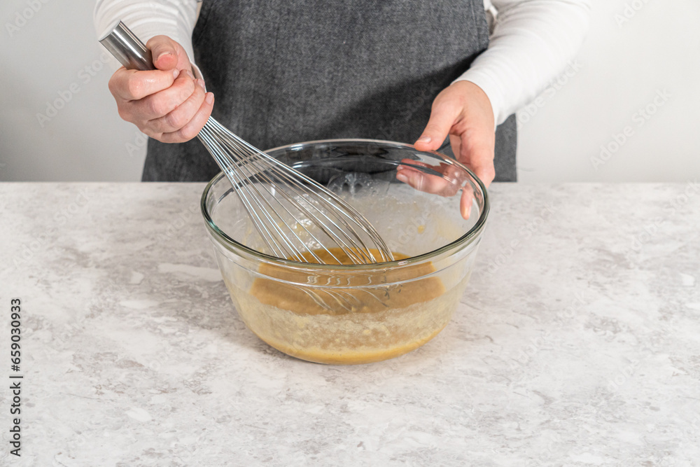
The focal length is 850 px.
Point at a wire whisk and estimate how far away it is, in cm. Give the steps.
Location: (274, 189)
Edge pixels: (104, 38), (371, 262)
Apparent span = √((371 − 104)² + (262 − 38)²) = 349 px
True span ≈ 32.2 cm
Depth = focal length × true span ÷ apparent span = 850 × 32.2 ÷ 349 = 78.4 cm
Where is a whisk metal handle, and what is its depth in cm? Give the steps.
Location: (127, 48)
Edge pixels: (108, 29), (154, 69)
Apparent span = √((154 − 108)² + (69 − 29)²) = 61 px
True span ≈ 4.8 cm
Depth = focal length × true span ÷ apparent span = 850 × 4.8 ÷ 61 = 66.9 cm
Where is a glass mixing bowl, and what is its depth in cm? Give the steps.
Location: (356, 290)
Edge pixels: (232, 297), (486, 208)
Apparent span = √((486 − 232)² + (297 − 208)²) = 269 px
True span ≈ 22.9 cm
Depth = focal length × true span ÷ apparent span = 850 × 22.9 ÷ 269 = 72.4 cm
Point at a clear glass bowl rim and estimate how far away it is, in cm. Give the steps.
Location: (372, 266)
Edge pixels: (206, 224), (487, 213)
Apparent span = √((487 − 206)² + (224 − 213)²) = 281 px
True span ≈ 23.1 cm
Depth = focal length × true span ÷ apparent span = 850 × 23.1 ÷ 281 = 69.9 cm
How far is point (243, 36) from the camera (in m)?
0.980
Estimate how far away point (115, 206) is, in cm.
99.5
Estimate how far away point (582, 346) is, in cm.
76.2
